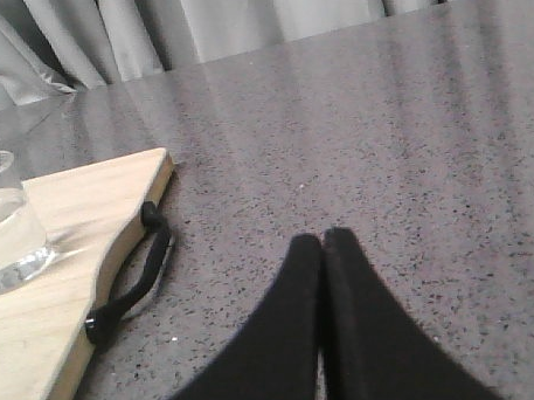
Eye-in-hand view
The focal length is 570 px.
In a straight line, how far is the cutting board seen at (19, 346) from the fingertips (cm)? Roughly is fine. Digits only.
20
